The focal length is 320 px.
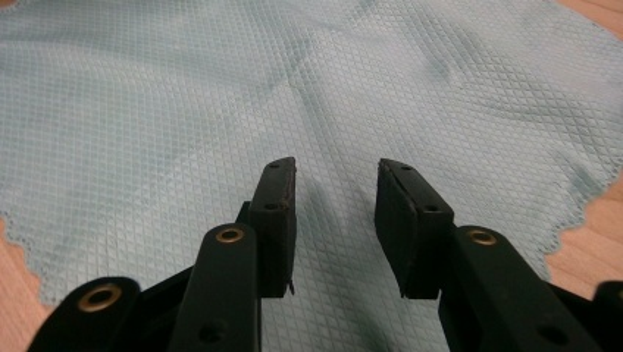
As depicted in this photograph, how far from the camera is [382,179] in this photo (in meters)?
0.093

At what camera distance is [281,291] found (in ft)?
0.247

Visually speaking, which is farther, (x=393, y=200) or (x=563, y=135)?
(x=563, y=135)

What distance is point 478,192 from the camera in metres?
0.116

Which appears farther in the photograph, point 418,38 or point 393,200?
point 418,38

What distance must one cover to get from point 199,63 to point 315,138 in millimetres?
65

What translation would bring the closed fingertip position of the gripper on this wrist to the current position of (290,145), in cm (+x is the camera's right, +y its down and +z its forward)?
(-1.7, -2.0, 1.2)

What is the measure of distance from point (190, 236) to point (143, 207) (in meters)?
0.021

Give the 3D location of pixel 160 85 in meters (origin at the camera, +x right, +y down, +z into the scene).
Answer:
(-0.064, -0.039, 0.136)

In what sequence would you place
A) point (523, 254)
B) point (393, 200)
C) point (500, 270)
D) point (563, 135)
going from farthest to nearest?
1. point (563, 135)
2. point (523, 254)
3. point (393, 200)
4. point (500, 270)

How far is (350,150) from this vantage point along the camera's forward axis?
12.3 centimetres

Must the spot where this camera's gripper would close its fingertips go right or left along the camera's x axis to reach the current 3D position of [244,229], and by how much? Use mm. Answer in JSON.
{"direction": "left", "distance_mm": 24}

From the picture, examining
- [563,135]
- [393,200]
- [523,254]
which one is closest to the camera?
[393,200]

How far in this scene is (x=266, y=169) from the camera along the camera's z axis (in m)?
0.092

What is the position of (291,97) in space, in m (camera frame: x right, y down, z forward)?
(-0.008, -0.033, 0.134)

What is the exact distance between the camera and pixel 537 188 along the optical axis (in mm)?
117

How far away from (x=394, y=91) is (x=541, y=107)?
62 millimetres

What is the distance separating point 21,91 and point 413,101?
6.54 inches

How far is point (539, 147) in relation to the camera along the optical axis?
0.125m

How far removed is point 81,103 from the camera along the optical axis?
0.431 feet

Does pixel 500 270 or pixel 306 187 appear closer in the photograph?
pixel 500 270

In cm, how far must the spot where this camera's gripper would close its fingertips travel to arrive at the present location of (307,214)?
1.1

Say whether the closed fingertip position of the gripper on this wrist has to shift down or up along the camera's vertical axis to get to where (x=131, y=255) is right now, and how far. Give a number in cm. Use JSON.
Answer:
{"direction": "down", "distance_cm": 1.8}

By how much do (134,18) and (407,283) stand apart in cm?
17.0

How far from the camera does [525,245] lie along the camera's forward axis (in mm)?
108

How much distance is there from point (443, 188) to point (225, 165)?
81 millimetres

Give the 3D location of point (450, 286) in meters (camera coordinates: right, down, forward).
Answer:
(0.031, 0.024, 0.070)
